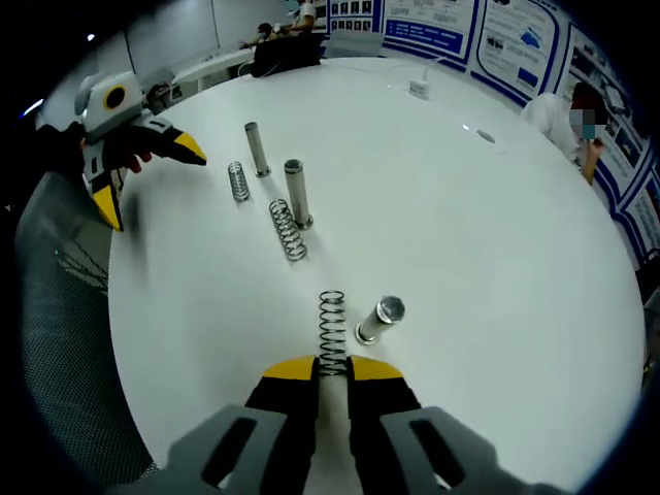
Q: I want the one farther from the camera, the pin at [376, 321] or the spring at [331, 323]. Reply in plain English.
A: The spring, it's more distant.
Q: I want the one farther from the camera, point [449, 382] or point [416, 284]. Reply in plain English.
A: Point [416, 284], it's more distant.
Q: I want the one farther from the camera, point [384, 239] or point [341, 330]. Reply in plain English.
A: Point [384, 239], it's more distant.
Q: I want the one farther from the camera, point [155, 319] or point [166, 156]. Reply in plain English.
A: Point [166, 156], it's more distant.
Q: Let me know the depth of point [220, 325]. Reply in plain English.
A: About 128 millimeters.
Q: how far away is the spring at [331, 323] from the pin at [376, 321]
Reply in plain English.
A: Around 55 millimeters, point to point.
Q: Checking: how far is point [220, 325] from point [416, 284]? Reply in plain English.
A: Estimated: 139 millimeters.
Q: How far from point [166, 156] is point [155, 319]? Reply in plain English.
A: Looks like 164 millimeters.
